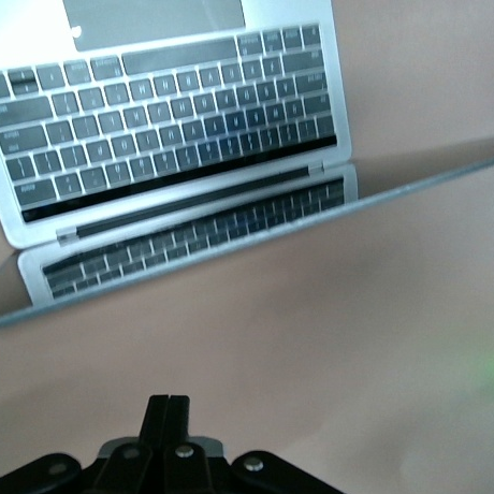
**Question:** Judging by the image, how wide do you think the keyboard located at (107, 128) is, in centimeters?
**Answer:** 10.0 cm

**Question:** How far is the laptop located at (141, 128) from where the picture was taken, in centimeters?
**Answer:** 31.7 cm

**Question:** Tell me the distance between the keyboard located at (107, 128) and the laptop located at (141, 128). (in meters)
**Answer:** 0.025 m

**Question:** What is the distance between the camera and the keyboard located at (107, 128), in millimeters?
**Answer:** 309 mm

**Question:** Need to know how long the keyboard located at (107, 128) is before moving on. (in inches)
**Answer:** 10.7 in

